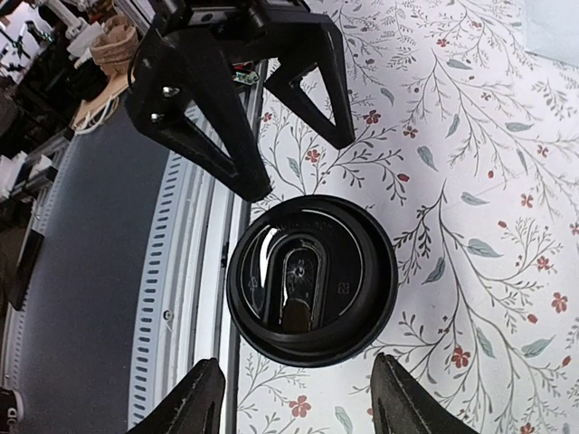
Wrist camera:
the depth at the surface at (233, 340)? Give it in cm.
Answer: The surface at (233, 340) is at a depth of 26 centimetres.
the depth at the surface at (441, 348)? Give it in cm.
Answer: The surface at (441, 348) is at a depth of 20 centimetres.
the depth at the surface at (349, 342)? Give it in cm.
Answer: The surface at (349, 342) is at a depth of 13 centimetres.
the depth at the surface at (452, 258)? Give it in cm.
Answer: The surface at (452, 258) is at a depth of 22 centimetres.
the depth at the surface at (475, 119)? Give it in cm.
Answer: The surface at (475, 119) is at a depth of 27 centimetres.
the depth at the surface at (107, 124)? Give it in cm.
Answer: The surface at (107, 124) is at a depth of 53 centimetres.
